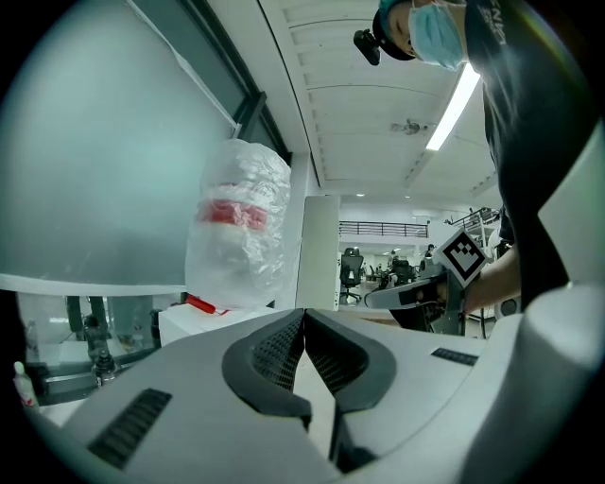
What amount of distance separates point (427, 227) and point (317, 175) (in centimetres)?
428.6

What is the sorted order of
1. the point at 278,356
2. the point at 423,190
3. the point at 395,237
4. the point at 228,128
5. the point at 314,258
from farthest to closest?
1. the point at 395,237
2. the point at 423,190
3. the point at 314,258
4. the point at 228,128
5. the point at 278,356

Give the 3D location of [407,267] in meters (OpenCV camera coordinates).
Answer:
(3.224, 0.831, 3.837)

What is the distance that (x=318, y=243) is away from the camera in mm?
1795

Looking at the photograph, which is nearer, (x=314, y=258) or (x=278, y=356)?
(x=278, y=356)

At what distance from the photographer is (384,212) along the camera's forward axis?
4.62m

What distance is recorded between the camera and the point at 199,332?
24.4cm

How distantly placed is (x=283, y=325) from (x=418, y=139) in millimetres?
3193

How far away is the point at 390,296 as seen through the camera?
0.612 ft

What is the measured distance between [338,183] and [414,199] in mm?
2510

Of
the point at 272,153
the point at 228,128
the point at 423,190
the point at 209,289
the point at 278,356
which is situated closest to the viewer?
the point at 278,356

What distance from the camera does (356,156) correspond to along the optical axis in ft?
8.39

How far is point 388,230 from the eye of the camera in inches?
183.39

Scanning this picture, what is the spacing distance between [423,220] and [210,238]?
596.1cm

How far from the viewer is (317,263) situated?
1750 millimetres

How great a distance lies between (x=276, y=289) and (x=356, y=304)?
11.590 ft

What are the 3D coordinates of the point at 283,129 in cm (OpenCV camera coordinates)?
(-29.5, -156.9, 170.1)

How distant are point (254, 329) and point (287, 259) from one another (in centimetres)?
176.4

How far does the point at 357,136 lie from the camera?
205.3cm

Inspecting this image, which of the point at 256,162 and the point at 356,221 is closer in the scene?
the point at 256,162

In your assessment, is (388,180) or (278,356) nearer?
(278,356)

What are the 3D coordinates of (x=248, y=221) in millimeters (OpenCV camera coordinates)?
(-129, -43, 316)

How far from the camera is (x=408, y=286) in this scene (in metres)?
0.17
